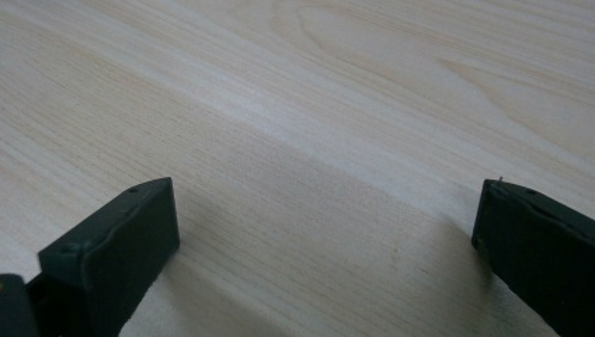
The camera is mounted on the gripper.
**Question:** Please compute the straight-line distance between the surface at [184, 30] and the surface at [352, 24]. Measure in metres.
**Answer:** Around 0.079 metres.

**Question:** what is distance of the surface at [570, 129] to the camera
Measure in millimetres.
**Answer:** The camera is 117 millimetres from the surface at [570, 129].

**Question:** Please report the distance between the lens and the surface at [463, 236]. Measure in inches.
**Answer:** 3.9 inches.

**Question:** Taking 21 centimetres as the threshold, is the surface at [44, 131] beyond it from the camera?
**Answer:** no

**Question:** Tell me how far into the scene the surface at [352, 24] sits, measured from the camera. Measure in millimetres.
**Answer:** I'd say 143 millimetres.

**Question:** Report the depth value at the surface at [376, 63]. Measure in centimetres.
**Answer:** 13.2 centimetres.

